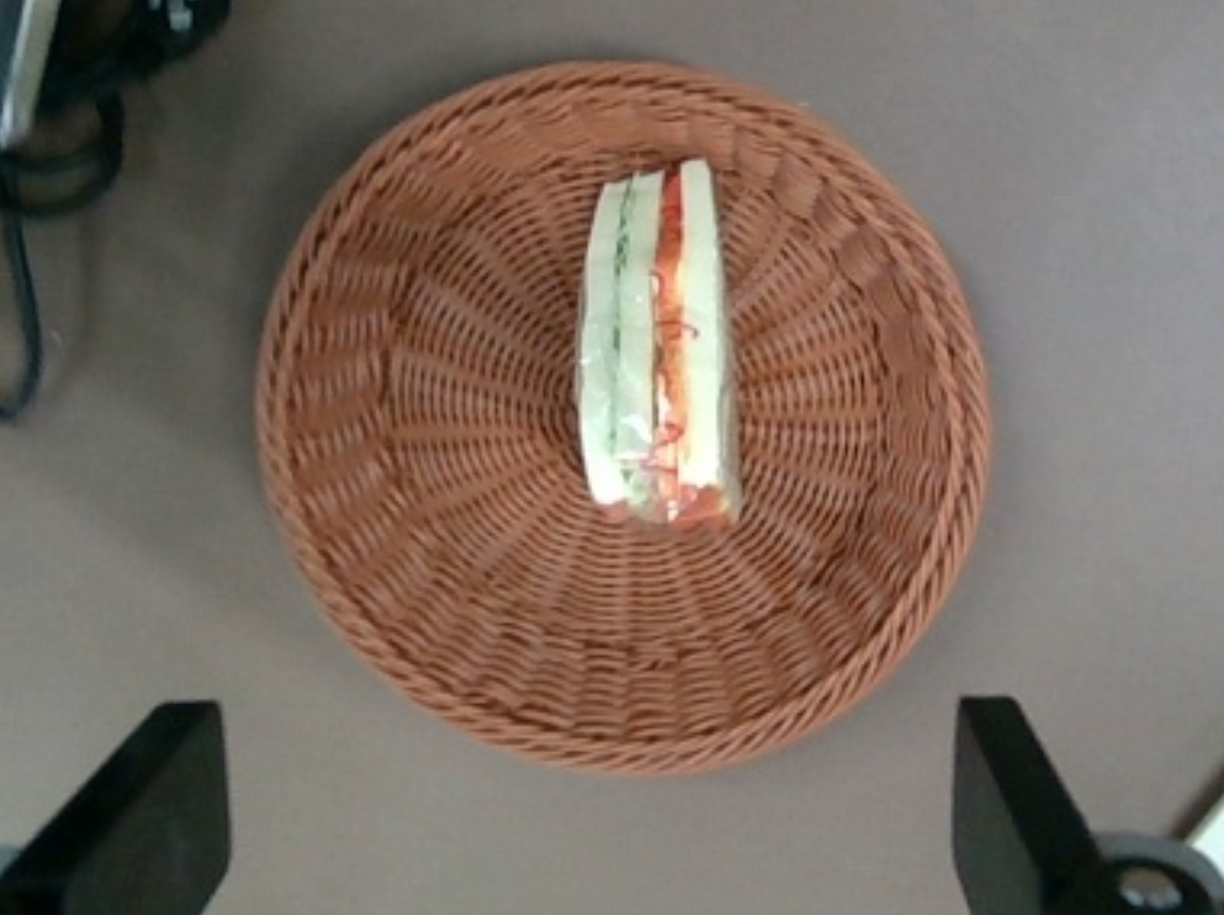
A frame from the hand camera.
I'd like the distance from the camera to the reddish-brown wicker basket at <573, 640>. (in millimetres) 555 millimetres
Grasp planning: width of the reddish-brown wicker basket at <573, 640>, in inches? 11.5 inches
